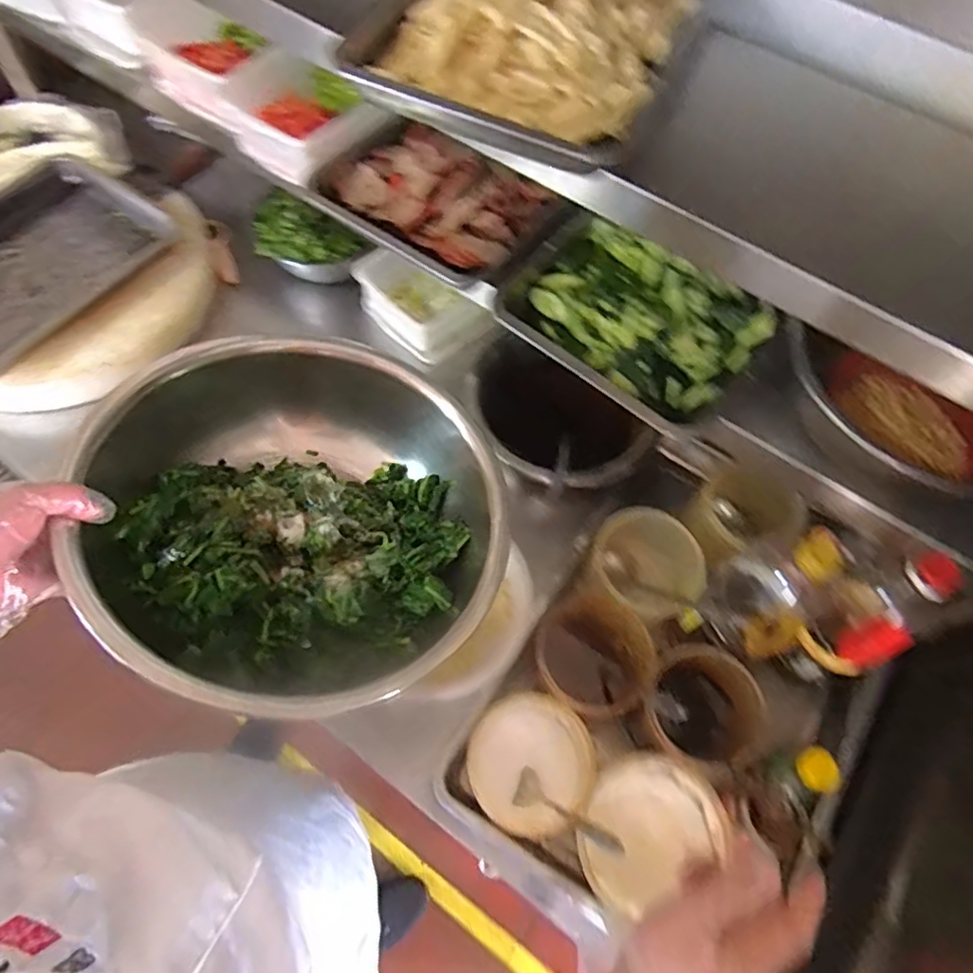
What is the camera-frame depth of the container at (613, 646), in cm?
72.7
